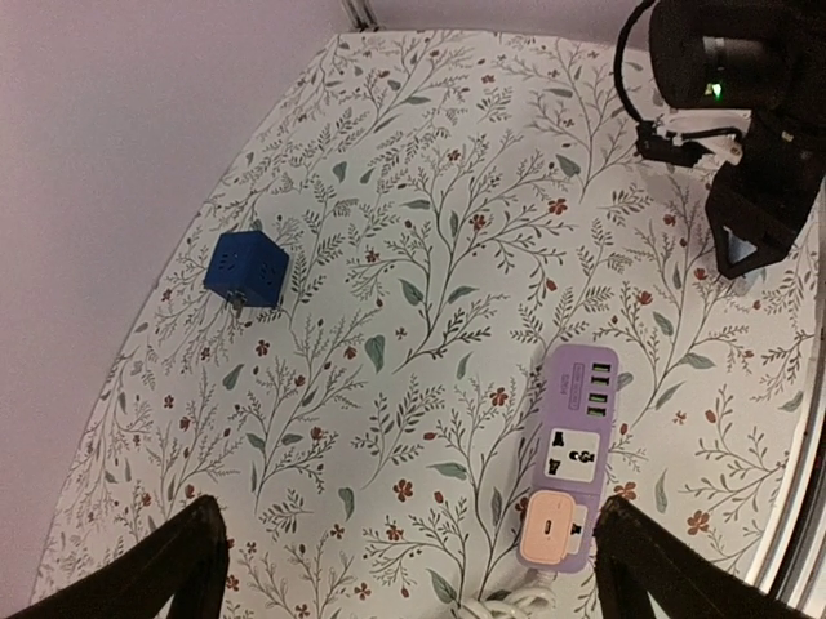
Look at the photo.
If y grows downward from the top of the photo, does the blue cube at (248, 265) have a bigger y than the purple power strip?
no

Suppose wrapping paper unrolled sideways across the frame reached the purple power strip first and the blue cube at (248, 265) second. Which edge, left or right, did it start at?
right

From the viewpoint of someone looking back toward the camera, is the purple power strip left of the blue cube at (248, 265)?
yes

